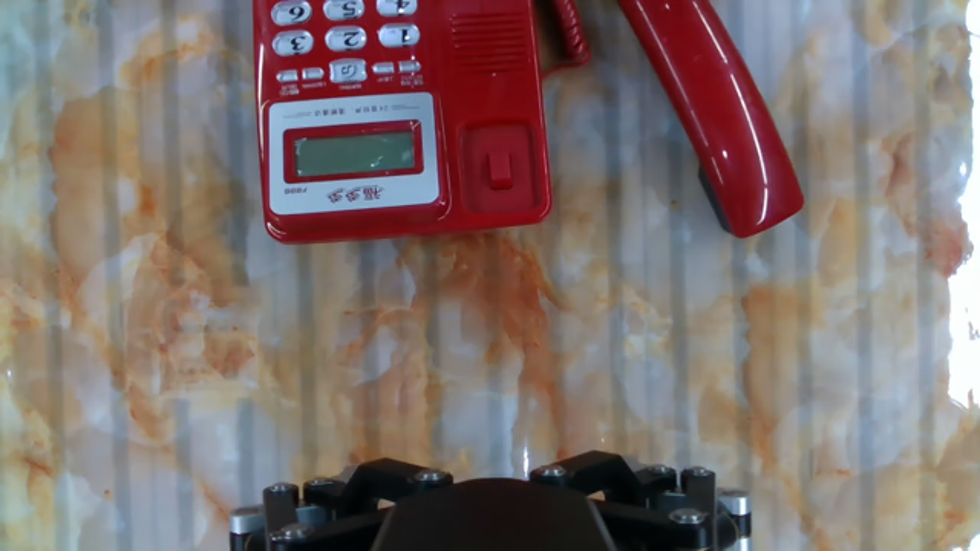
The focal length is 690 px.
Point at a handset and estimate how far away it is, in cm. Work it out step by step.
Position in the image: (708, 106)
Endpoints: (680, 120), (755, 86)
Apparent size = √((755 - 680)² + (120 - 86)²) = 82 px
Physical size ≈ 4.8 cm
Depth = focal length · physical size / apparent size = 690 · 4.8 / 82 = 40.4 cm
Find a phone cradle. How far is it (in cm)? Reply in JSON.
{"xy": [501, 146], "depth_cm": 39.5}
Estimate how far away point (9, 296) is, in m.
0.435
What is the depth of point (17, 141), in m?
0.434
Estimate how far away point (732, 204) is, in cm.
41.3
